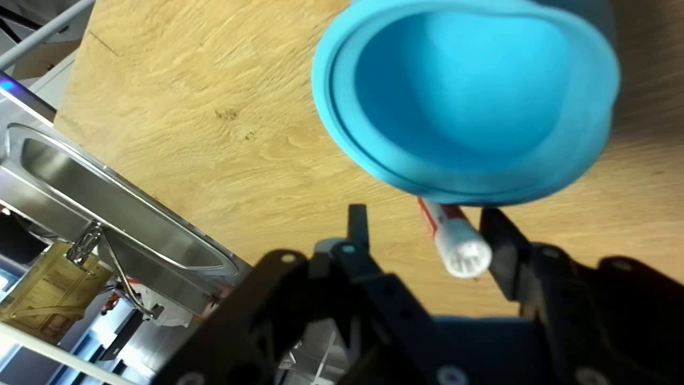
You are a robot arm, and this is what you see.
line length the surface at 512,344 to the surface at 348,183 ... 24 centimeters
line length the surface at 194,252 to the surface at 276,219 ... 47 centimeters
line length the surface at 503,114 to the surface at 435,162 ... 4 centimeters
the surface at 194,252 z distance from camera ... 84 centimeters
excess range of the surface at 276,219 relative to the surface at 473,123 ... 28 centimeters
